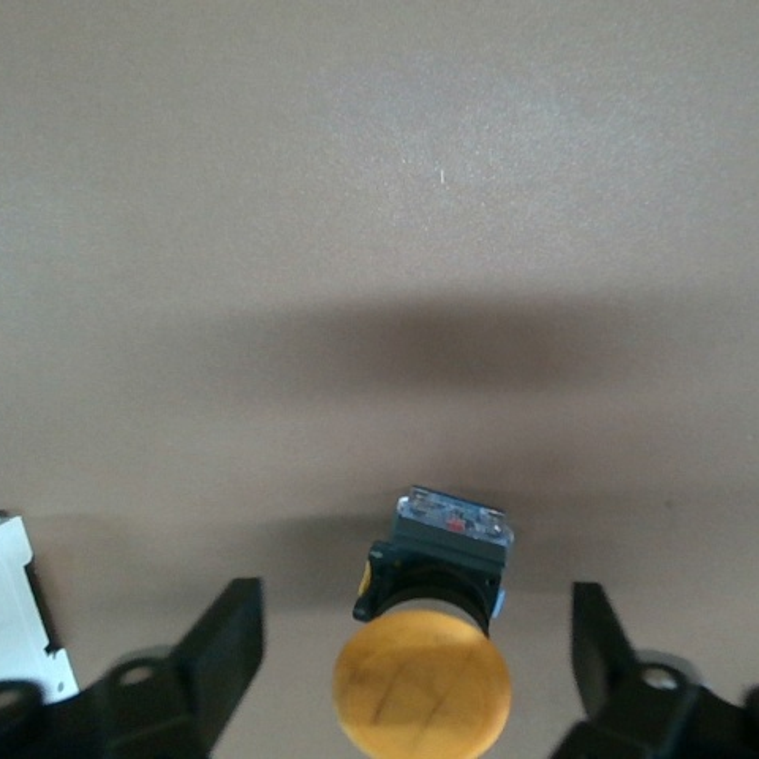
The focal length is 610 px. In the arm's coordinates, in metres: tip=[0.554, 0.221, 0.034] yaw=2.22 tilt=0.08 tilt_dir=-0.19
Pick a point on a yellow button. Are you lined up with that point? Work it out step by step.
Yellow button: at (421, 688)
Where the gripper would land: (422, 604)
Gap right in the image ≈ 0.003 m
Gap up in the image ≈ 0.001 m
Image right, in the arm's axes = (cos(yaw), sin(yaw)) = (cos(2.22), sin(2.22)) = (-0.605, 0.797)
Image up, in the arm's axes = (-sin(yaw), cos(yaw)) = (-0.797, -0.605)
Move = gap right · image right + gap up · image up = 0.003 · (-0.605, 0.797) + 0.001 · (-0.797, -0.605) = (-0.003, 0.002) m
New position = tip + move = (0.554, 0.221) + (-0.003, 0.002) = (0.551, 0.223) m
Distance to move = √((-0.003)² + 0.002²) = 0.004 m
Lined up (within 0.02 m)? 0.004 < 0.02, so yes
